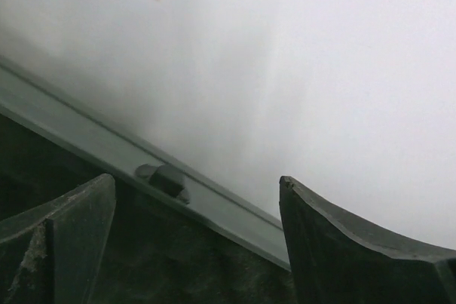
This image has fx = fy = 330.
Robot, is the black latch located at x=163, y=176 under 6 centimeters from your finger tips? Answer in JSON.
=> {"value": true}
